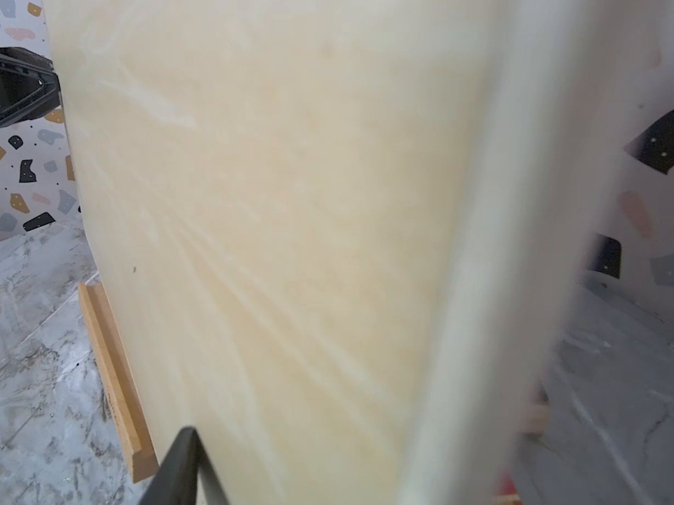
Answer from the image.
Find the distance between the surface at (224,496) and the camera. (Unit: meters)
0.069 meters.
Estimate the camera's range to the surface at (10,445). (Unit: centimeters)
24.7 centimeters.
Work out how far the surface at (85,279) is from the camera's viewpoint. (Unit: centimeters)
40.6 centimeters.
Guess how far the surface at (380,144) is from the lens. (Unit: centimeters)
3.9 centimeters.
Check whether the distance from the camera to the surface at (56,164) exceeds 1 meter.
No.
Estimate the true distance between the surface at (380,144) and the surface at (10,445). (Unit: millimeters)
362 millimeters.
